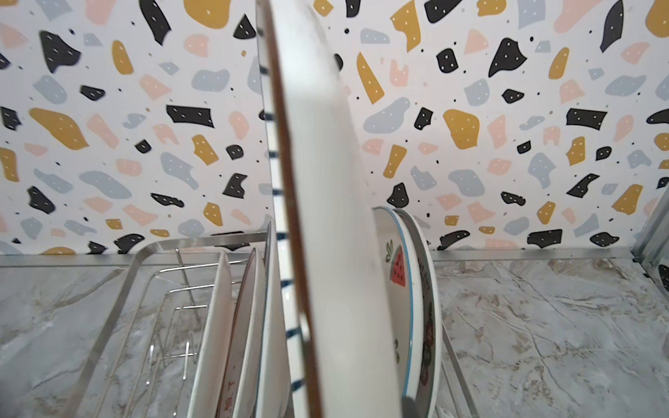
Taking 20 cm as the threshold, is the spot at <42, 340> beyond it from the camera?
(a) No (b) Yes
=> b
